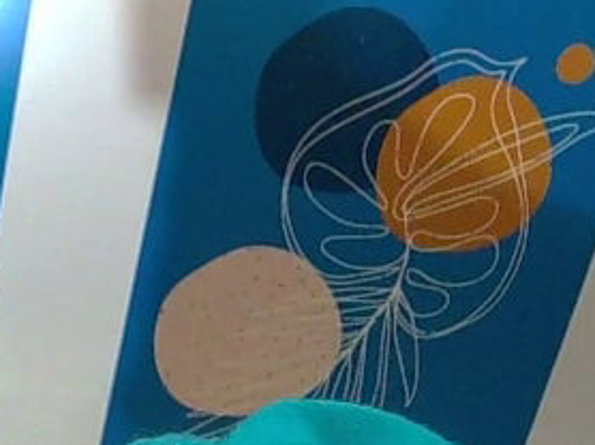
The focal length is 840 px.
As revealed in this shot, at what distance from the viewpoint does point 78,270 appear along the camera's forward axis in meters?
0.703

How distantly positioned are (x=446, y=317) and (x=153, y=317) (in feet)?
0.889

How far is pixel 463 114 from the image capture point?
748 mm

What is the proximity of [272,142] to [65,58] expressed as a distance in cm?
18.5

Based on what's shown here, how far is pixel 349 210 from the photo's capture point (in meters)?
0.749

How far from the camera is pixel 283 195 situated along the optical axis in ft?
2.393

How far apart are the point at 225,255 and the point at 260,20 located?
0.662 ft

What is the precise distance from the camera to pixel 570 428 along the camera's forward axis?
884mm

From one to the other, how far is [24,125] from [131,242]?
0.442 ft

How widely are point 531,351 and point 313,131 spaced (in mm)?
312

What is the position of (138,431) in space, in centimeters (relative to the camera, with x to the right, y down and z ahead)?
(-14.7, 19.2, 76.6)

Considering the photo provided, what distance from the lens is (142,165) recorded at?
0.689 m

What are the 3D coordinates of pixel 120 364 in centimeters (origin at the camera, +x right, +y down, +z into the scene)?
(-15.8, 12.7, 74.0)

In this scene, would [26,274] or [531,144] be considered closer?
[26,274]

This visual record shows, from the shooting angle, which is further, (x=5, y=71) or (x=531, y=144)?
(x=531, y=144)

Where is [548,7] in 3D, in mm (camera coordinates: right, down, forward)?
(206, -180, 737)

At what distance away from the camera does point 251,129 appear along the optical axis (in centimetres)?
70.3

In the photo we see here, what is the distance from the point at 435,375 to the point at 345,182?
0.215 metres

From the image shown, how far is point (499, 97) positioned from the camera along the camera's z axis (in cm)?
75.2

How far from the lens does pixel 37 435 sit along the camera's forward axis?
2.434 feet
